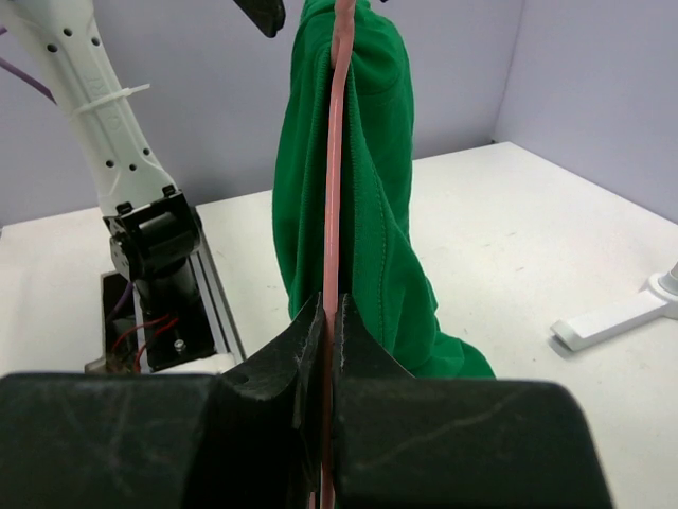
Checking: how far is point x=308, y=105 from my camera right now? A rough figure will do. Say it as you would aloud.

one hundred fifty-one millimetres

How far off is point x=652, y=399 from point x=570, y=120? A rough figure will do. Say it as you would aloud.

five hundred sixty-five millimetres

Depth estimate for point x=570, y=120, please. A rough figure will do. Say it as you would aloud.

seven hundred eighty-eight millimetres

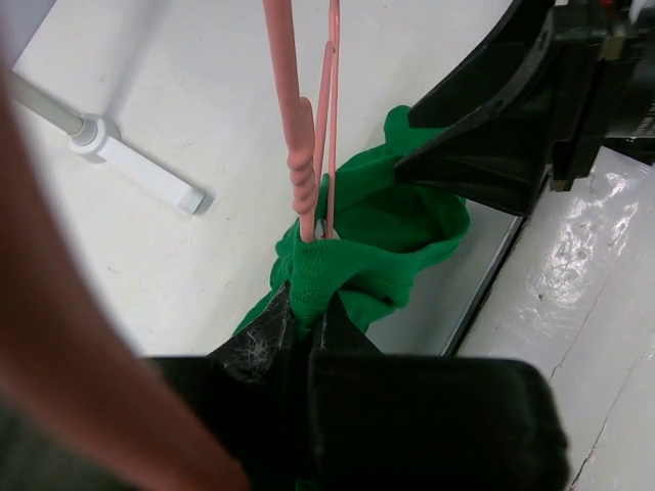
Checking: how far is point x=173, y=263 from my camera right now? A rough figure will do. Say it as you would aloud.

four hundred seventy-seven millimetres

How far off is point x=432, y=25 from point x=643, y=399? A rough figure will do. Say it as you would aloud.

four hundred fifty-four millimetres

Depth estimate for point x=246, y=223, please. A rough figure will do. Say it as you would aloud.

four hundred seventy millimetres

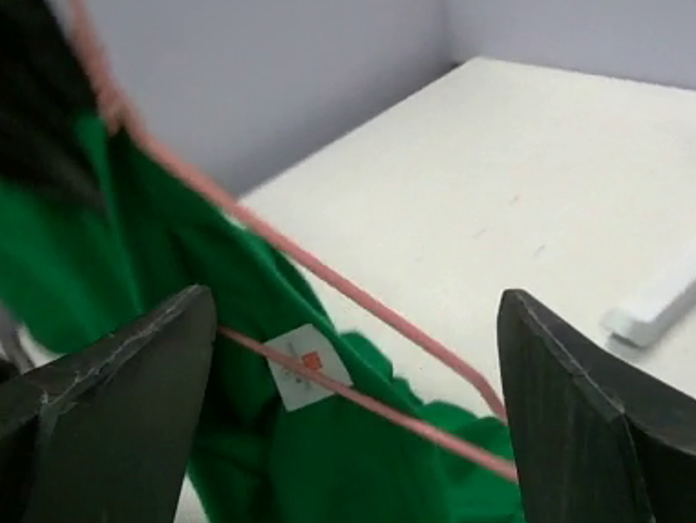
Checking: how far is point x=307, y=119 from my camera right now? A rough figure will do. Say it as you would aloud.

nine hundred twenty-one millimetres

How far off is point x=548, y=213 from point x=609, y=108? A rough figure will do. Say it as you would aloud.

two hundred four millimetres

Depth estimate for point x=548, y=213, please. A rough figure will do. Say it as you would aloud.

six hundred fifty-nine millimetres

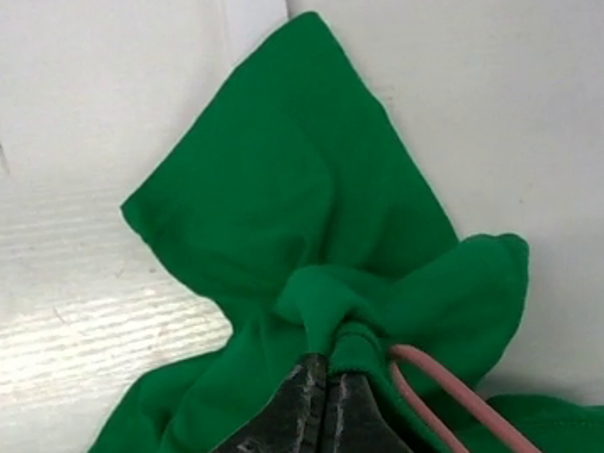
Checking: how far is point x=90, y=285 from my camera right now? A rough figure will do. Say it as you would aloud.

three hundred fifteen millimetres

How far off is point x=531, y=146 from the green cloth at x=297, y=212? A rough figure will do. Say it as you would aloud.

one hundred twenty-six millimetres

Depth estimate for point x=531, y=146, please. A rough figure will do. Say it as you would aloud.

three hundred thirty-two millimetres

